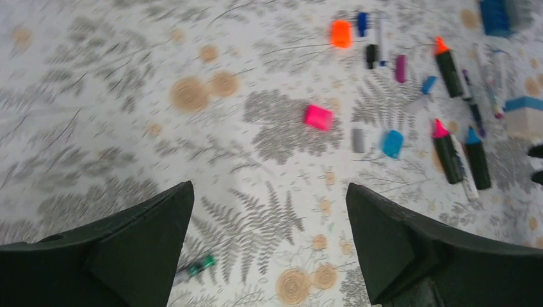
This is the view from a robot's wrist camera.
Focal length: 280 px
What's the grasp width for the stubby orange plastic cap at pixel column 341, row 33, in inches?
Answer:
1.3 in
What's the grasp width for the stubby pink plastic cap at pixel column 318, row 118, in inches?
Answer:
1.4 in
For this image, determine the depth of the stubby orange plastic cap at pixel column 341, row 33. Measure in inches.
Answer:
14.4 in
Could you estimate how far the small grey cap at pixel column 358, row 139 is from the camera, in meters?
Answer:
0.355 m
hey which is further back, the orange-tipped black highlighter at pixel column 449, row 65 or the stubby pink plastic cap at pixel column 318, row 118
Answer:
the orange-tipped black highlighter
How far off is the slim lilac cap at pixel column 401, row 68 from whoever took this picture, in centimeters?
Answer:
39.5 cm
